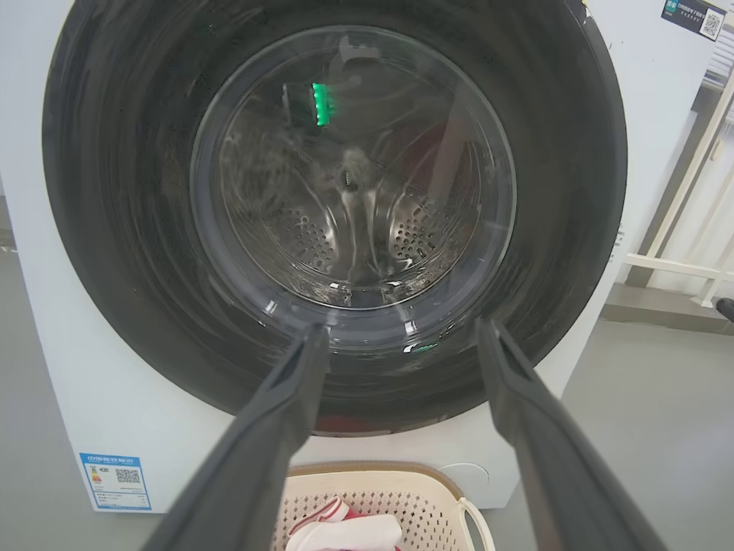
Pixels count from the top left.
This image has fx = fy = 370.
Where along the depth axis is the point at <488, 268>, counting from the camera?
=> About 38.5 centimeters from the camera.
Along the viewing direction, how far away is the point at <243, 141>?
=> It's roughly 35.0 centimeters from the lens.
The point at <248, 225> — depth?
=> Its depth is about 39.4 centimeters.
